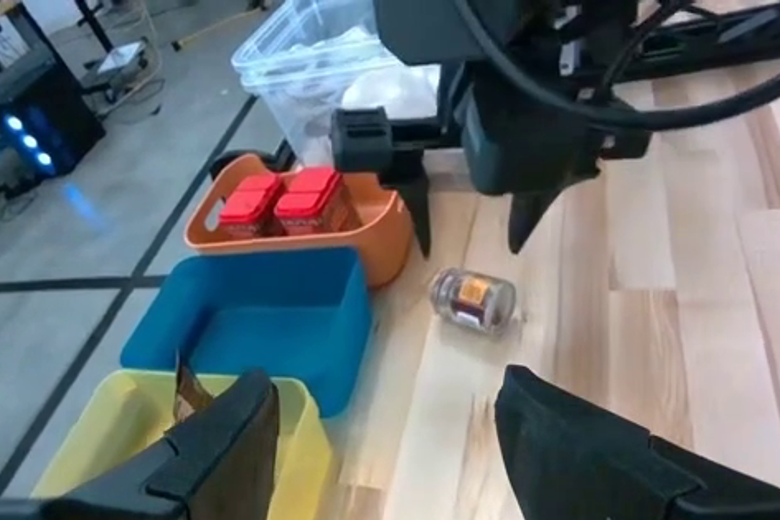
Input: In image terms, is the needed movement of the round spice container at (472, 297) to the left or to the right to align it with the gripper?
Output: left
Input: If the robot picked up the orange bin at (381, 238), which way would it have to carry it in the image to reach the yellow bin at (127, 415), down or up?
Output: down
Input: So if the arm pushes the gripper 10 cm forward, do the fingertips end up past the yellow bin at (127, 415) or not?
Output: no
